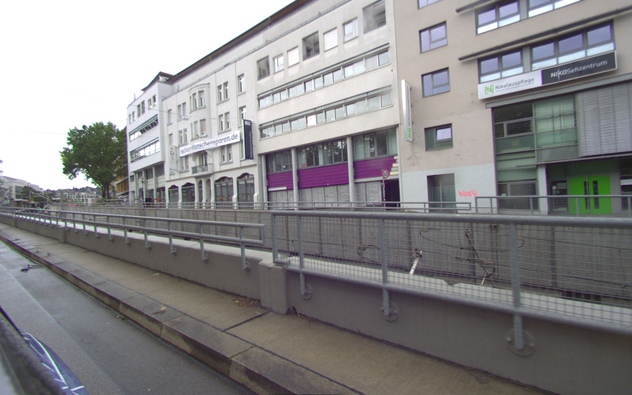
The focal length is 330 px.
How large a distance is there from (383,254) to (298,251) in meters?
4.26

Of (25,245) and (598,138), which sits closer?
(25,245)

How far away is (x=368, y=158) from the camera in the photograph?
26774mm

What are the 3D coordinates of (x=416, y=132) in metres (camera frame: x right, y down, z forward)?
(7.37, -4.33, 22.99)

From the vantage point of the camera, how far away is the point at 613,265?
25.6 feet

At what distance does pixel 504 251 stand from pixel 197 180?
3809 cm

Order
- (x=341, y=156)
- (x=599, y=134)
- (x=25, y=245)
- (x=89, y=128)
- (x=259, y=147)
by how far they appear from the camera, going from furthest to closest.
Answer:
(x=89, y=128) → (x=259, y=147) → (x=341, y=156) → (x=599, y=134) → (x=25, y=245)

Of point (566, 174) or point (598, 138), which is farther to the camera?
point (566, 174)

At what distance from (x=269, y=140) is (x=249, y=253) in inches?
704

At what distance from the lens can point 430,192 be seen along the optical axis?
75.7ft

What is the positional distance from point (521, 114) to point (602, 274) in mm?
14284

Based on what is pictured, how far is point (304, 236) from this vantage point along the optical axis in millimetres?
14434

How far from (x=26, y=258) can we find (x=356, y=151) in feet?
74.5

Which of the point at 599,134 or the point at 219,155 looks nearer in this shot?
the point at 599,134

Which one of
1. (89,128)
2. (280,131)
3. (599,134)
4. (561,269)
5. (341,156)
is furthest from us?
(89,128)

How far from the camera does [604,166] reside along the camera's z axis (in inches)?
713

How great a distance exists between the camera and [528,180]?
1922 cm

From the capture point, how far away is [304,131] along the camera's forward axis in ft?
97.4

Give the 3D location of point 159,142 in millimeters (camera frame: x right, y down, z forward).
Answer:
(-21904, -7664, 47504)

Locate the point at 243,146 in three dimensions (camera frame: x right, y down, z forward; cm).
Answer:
(-693, -492, 3364)

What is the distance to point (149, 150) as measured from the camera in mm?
51183

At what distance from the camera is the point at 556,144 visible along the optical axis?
18478 mm

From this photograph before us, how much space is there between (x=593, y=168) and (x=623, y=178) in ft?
4.42
